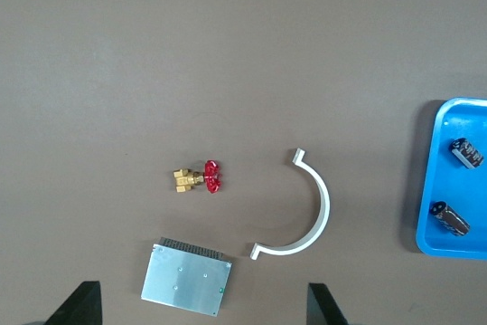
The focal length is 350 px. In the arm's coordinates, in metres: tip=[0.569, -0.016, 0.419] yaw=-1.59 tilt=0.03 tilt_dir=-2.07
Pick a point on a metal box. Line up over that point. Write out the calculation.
Metal box: pixel (188, 274)
Where the gripper would land: (212, 184)
Offset right in the image ≈ -0.042 m
Offset up in the image ≈ -0.150 m
Image right, in the arm's axes = (cos(yaw), sin(yaw)) = (cos(-1.59), sin(-1.59)) = (-0.019, -1.000)
Image up, in the arm's axes = (-sin(yaw), cos(yaw)) = (1.000, -0.019)
Move = offset right × image right + offset up × image up = -0.042 × (-0.019, -1.000) + (-0.150) × (1.000, -0.019) = (-0.149, 0.045) m
Target = tip + move = (0.569, -0.016) + (-0.149, 0.045) = (0.420, 0.029) m
Length of the move = √((-0.149)² + 0.045²) = 0.156 m
Lined up before moving (within 0.02 m)? 0.156 ≥ 0.02, so no
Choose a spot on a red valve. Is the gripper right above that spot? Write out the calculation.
Red valve: pixel (211, 175)
Where the gripper would land: (212, 184)
Offset right in the image ≈ 0.000 m
Offset up in the image ≈ 0.014 m
Image right, in the arm's axes = (cos(yaw), sin(yaw)) = (cos(-1.59), sin(-1.59)) = (-0.019, -1.000)
Image up, in the arm's axes = (-sin(yaw), cos(yaw)) = (1.000, -0.019)
Move = offset right × image right + offset up × image up = 0.000 × (-0.019, -1.000) + 0.014 × (1.000, -0.019) = (0.014, 0.000) m
Target = tip + move = (0.569, -0.016) + (0.014, 0.000) = (0.583, -0.016) m
Length of the move = √(0.014² + 0.000²) = 0.014 m
Lined up (within 0.02 m)? 0.014 < 0.02, so yes
